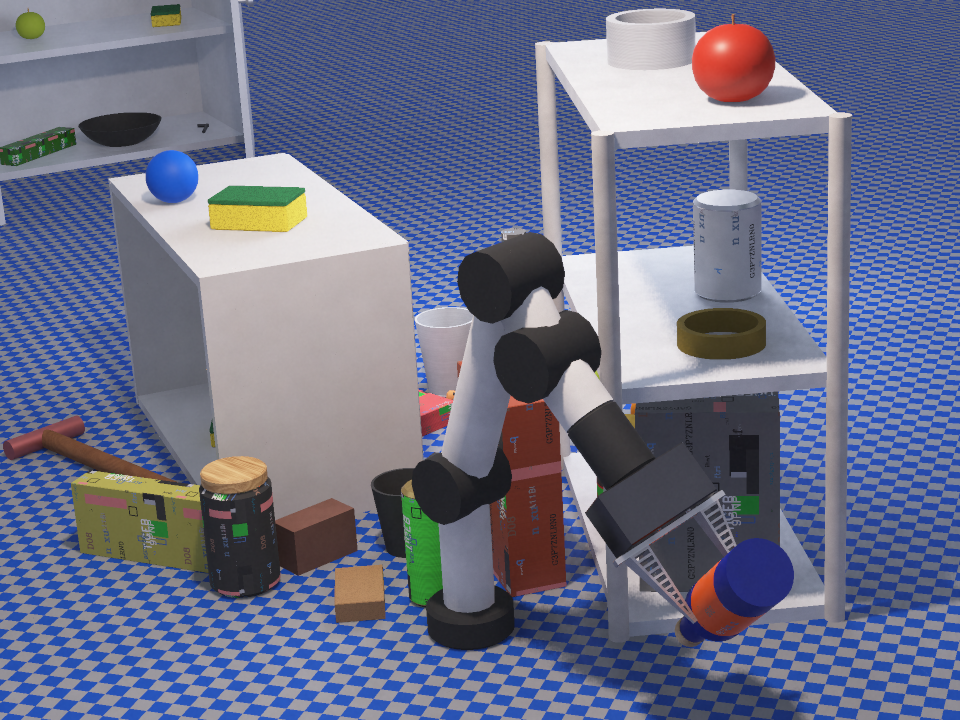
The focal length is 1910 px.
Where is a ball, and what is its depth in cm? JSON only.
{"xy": [171, 176], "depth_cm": 238.4}
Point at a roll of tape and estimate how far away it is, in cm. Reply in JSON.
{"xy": [721, 344], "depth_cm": 192.4}
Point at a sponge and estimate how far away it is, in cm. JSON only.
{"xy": [257, 208], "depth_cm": 227.0}
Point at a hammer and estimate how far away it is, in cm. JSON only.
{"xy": [73, 449], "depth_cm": 246.6}
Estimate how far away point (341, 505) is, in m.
2.177
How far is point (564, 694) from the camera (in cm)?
186.2
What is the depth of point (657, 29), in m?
2.013
